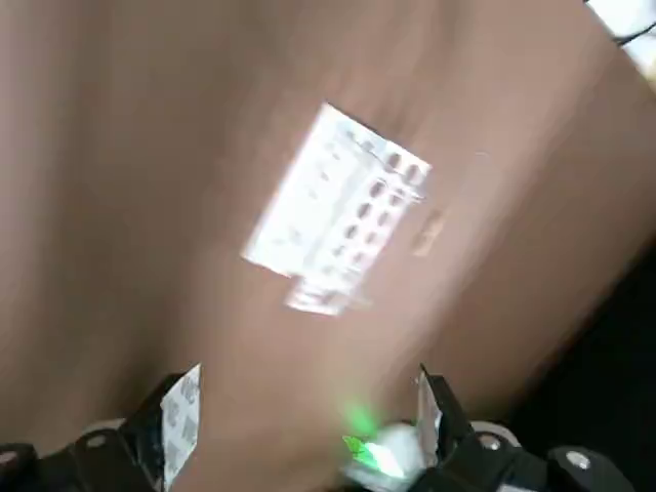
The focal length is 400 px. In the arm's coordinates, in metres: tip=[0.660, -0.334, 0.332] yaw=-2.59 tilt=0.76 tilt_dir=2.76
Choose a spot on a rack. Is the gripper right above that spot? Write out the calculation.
Rack: at (333, 219)
Spot straight below the gripper: (154, 106)
Error right in the picture: about 0.193 m
Error up in the picture: about -0.205 m
Picture right, in the arm's axes = (cos(yaw), sin(yaw)) = (cos(-2.59), sin(-2.59)) = (-0.852, -0.524)
Picture up, in the arm's axes = (-sin(yaw), cos(yaw)) = (0.524, -0.852)
Move = error right * picture right + error up * picture up = 0.193 * (-0.852, -0.524) + (-0.205) * (0.524, -0.852) = (-0.272, 0.074) m
Target = tip + move = (0.660, -0.334) + (-0.272, 0.074) = (0.388, -0.260) m
Distance to move = sqrt((-0.272)^2 + 0.074^2) = 0.282 m
Lined up (within 0.02 m)? 0.282 >= 0.02, so no
